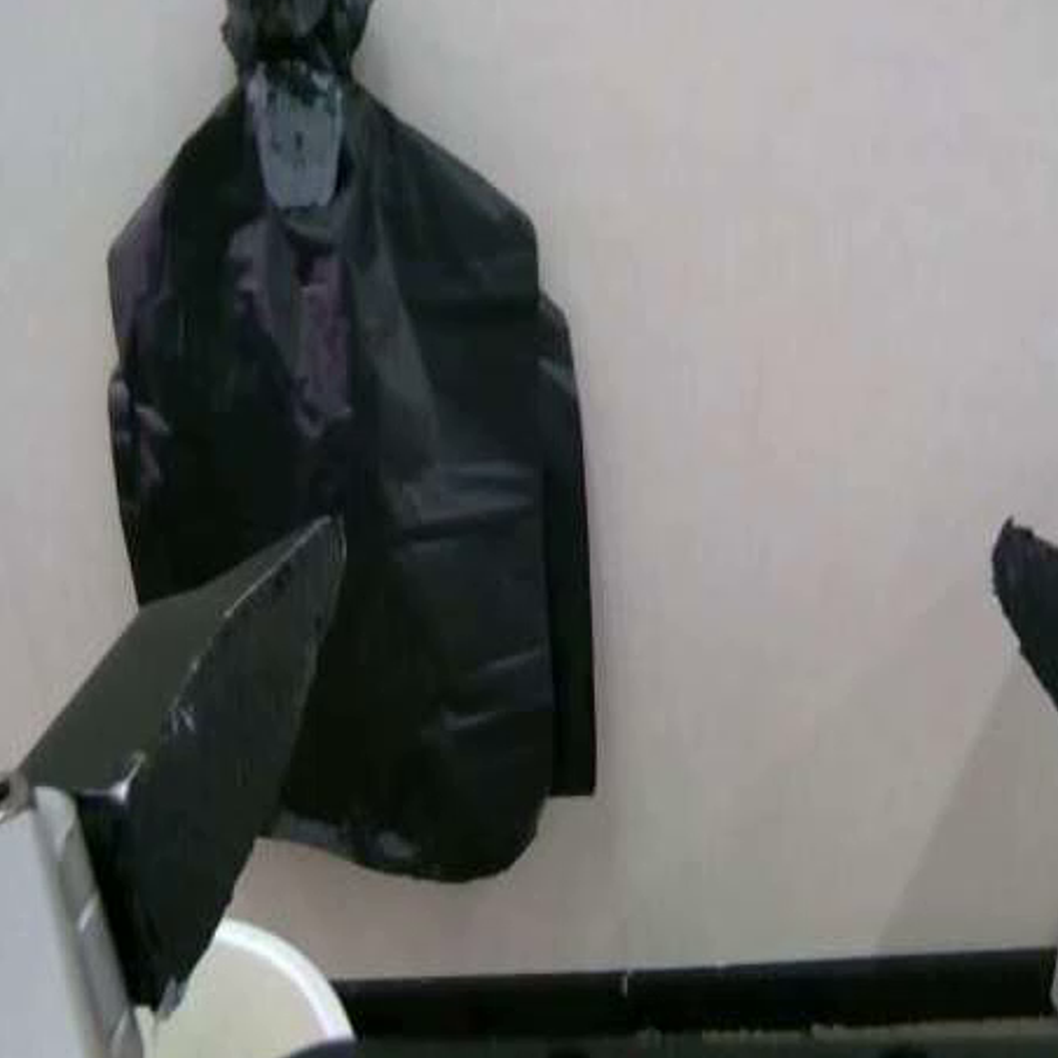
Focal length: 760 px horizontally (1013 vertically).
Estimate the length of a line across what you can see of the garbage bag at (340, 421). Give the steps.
Actual span ≈ 29.6 cm
Opposite edges: (114, 436), (576, 407)
Span in the image = √((576 − 114)² + (436 − 407)²) = 463 px
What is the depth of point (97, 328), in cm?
49.1
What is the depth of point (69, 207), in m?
0.471
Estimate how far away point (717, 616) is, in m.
0.541
